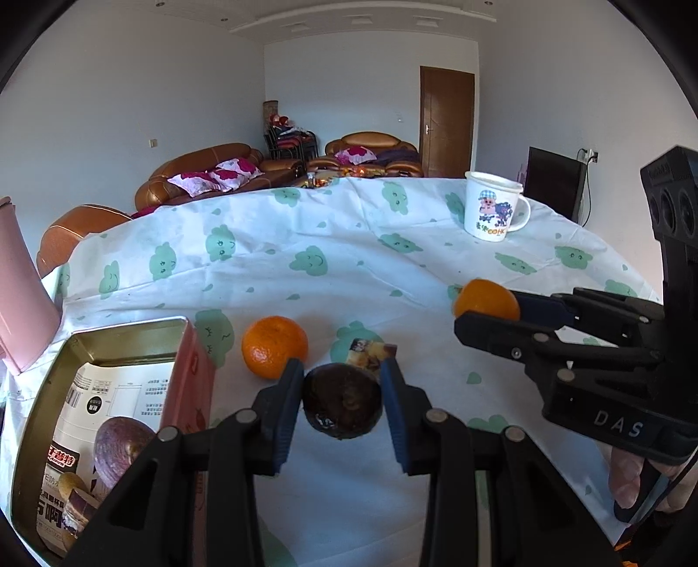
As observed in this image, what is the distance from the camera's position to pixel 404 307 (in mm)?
244

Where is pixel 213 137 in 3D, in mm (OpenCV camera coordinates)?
(-1667, -2112, 2735)

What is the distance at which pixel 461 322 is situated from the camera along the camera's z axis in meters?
0.124

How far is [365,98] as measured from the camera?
3.347 m

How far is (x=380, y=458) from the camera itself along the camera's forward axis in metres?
0.132

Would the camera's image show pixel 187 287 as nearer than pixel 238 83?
Yes

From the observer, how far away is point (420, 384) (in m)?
0.175

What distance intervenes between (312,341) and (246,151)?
371.0cm

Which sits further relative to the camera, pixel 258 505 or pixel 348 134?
pixel 348 134

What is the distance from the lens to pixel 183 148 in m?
2.312

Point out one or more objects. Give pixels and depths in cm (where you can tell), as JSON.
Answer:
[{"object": "small wrapped snack", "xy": [371, 350], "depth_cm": 16.2}, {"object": "printed packet", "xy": [102, 415]}, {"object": "pink tin", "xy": [192, 371], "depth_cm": 14.5}, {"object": "dark brown round fruit", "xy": [342, 403], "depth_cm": 10.4}]

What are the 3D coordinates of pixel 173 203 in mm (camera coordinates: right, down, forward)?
(-1396, -788, 1805)

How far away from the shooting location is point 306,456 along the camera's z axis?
134 millimetres

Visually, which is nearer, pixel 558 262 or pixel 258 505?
pixel 258 505

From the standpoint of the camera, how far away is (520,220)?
373 millimetres

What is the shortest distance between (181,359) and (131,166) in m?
2.824

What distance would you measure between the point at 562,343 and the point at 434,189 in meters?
0.432

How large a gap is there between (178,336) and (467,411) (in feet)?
0.703
